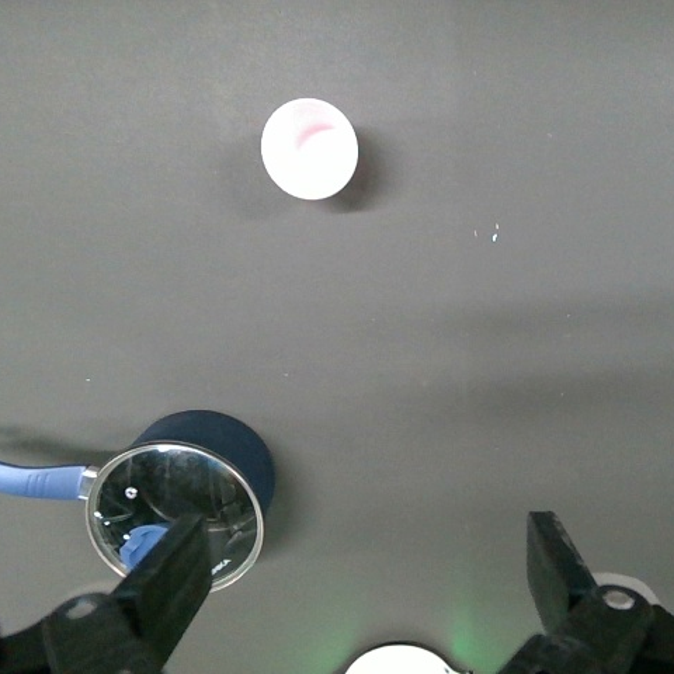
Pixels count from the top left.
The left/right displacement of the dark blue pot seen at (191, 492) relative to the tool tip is 20.0 centimetres left.
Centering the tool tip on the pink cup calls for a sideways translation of 7.2 centimetres left.
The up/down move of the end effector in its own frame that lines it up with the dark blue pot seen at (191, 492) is 11.6 centimetres down.
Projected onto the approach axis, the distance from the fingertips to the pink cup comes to 32.5 centimetres.
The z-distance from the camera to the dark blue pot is 53.3 centimetres.
